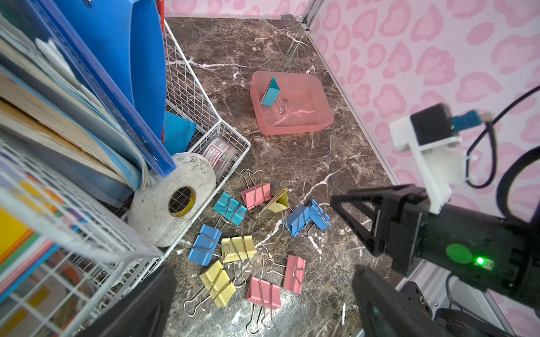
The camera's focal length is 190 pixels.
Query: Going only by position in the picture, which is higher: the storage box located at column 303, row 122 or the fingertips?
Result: the storage box located at column 303, row 122
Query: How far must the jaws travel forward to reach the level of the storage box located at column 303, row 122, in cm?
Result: 39.1
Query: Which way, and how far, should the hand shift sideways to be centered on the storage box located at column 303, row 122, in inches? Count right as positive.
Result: +3.8
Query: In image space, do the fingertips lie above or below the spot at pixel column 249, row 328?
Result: above
